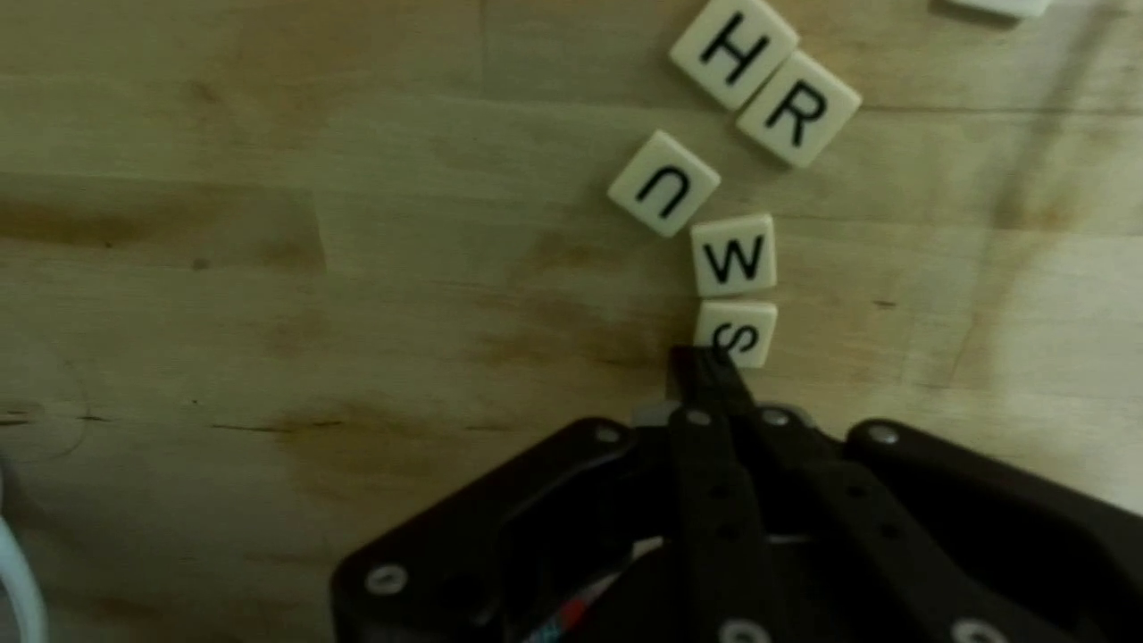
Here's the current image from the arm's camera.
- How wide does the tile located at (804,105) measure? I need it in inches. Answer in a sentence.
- Measured across, the tile located at (804,105) comes to 0.7 inches.
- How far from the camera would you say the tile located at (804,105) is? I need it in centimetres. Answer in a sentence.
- Along the camera's viewing axis, the tile located at (804,105) is 13.5 centimetres out.
